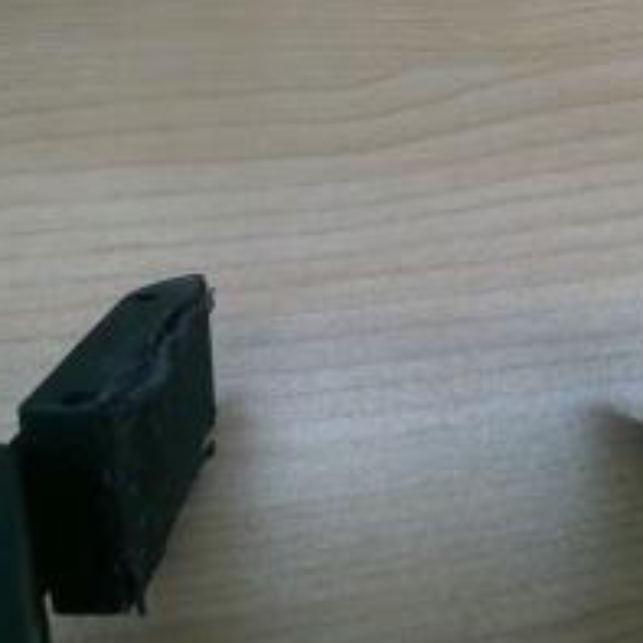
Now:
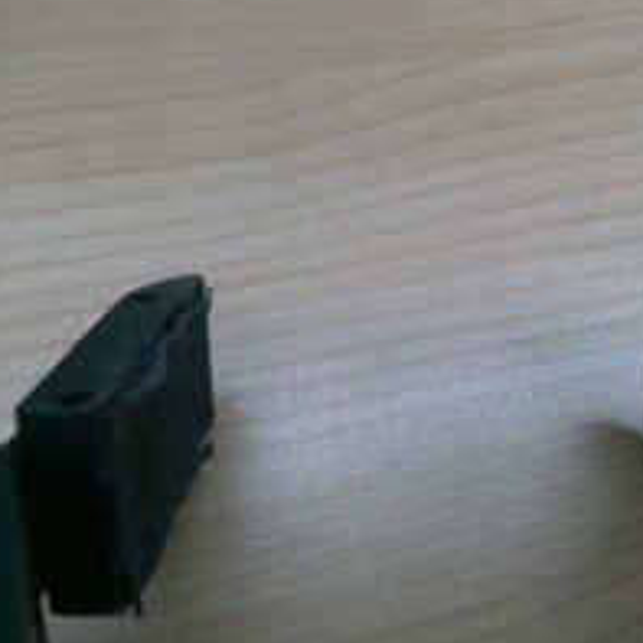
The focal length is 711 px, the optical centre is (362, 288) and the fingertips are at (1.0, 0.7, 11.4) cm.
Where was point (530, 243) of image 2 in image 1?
[623, 256]
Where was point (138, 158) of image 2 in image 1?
[235, 147]
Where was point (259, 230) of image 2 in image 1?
[351, 225]
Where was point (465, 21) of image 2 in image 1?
[565, 27]
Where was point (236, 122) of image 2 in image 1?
[332, 117]
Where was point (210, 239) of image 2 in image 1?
[302, 232]
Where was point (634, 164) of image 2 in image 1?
out of view
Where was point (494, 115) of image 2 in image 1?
[591, 125]
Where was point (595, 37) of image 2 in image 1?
out of view
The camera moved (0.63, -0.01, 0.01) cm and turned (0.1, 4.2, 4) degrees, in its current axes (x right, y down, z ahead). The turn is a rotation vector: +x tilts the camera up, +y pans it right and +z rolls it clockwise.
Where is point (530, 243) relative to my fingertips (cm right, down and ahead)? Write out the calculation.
In image 1: (623, 256)
Lens distortion: small
Without the rotation = (623, 256) rotated by (-0.1, -4.2, -4) degrees = (563, 242)
Shift in x = 563 - 530 = 33 px
Pixels from centre = 563 - 362 = 201 px
Depth = (focal length · move right - pixels from centre · move ahead) / shift = (711 · 0.63 - 201 · 0.01) / 33 = (447.93 - 2.01) / 33 = 445.92 / 33 = 13.5 cm
Right of the camera = (x - centre x) · depth / focal length = (530 - 362) · 13.5 / 711 = 3.2 cm
Down from the camera = (y - centre y) · depth / focal length = (243 - 288) · 13.5 / 711 = -0.9 cm
From the fingertips = (right, down, depth) - fingertips = (3.2, -0.9, 13.5) - (1.0, 0.7, 11.4) = (2.2, -1.6, 2.1) cm
Would closing now pinch that exact spot? no
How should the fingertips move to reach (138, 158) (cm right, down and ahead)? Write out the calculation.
In image 1: (235, 147)
Lens distortion: small
Without the rotation = (235, 147) rotated by (-0.1, -4.2, -4) degrees = (171, 157)
Shift in x = 171 - 138 = 33 px
Pixels from centre = 171 - 362 = -191 px
Depth = (focal length · move right - pixels from centre · move ahead) / shift = (711 · 0.63 - (-191) · 0.01) / 33 = (447.93 - (-1.91)) / 33 = 449.84 / 33 = 13.6 cm
Right of the camera = (x - centre x) · depth / focal length = (138 - 362) · 13.6 / 711 = -4.3 cm
Down from the camera = (y - centre y) · depth / focal length = (158 - 288) · 13.6 / 711 = -2.5 cm
From the fingertips = (right, down, depth) - fingertips = (-4.3, -2.5, 13.6) - (1.0, 0.7, 11.4) = (-5.3, -3.2, 2.2) cm
Would closing now pinch that exact spot? no
